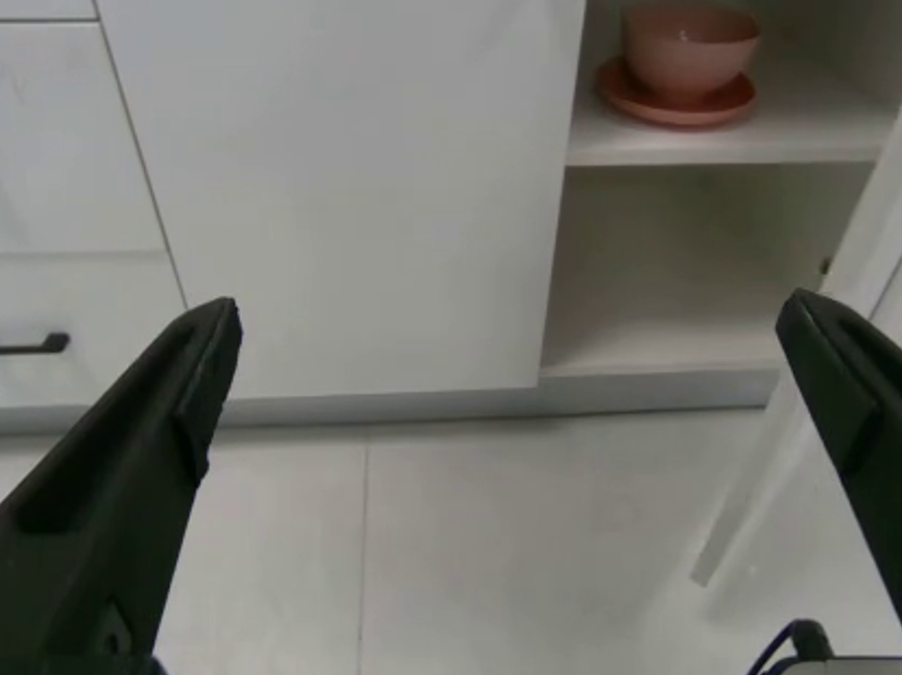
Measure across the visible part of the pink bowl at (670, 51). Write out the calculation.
True span ≈ 12.9 cm
Edges: (624, 51), (752, 51)
Span in pixels = 752 - 624 = 128 px
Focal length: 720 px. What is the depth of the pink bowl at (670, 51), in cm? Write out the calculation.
Depth = focal length × true span / span in pixels = 720 × 12.9 / 128 = 72.6 cm
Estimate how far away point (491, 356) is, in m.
0.831
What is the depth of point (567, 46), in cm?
60.7
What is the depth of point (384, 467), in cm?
91.2
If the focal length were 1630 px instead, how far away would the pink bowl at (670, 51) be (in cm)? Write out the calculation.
Depth = focal length × true span / span in pixels = 1630 × 12.9 / 128 = 164.3 cm
